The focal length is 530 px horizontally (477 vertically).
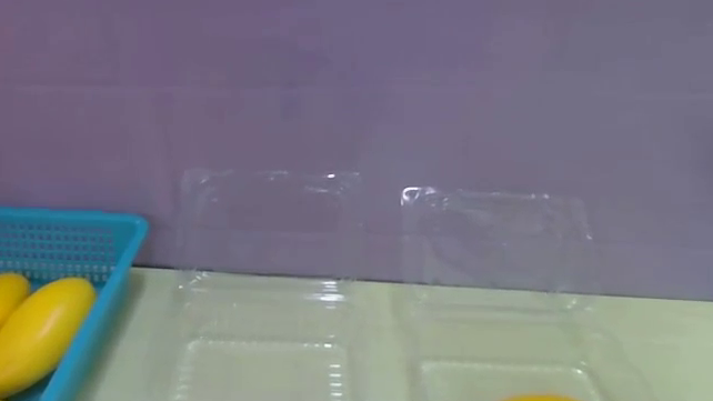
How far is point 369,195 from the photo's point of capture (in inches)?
24.29

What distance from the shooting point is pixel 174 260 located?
63.8cm

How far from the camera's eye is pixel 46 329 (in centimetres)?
49.7

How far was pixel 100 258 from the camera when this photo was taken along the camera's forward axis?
605 millimetres

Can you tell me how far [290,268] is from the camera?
2.012 ft

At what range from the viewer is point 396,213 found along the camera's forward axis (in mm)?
614

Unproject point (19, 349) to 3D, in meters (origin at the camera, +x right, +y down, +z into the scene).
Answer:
(-0.319, 0.156, 0.479)

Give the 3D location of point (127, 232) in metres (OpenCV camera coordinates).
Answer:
(-0.263, 0.041, 0.589)

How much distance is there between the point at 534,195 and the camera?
62.7cm

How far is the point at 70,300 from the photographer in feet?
1.744

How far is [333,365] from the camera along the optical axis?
1.848ft

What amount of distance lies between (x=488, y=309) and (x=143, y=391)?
372mm

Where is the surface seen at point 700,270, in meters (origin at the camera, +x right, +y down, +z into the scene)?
(0.395, 0.087, 0.671)
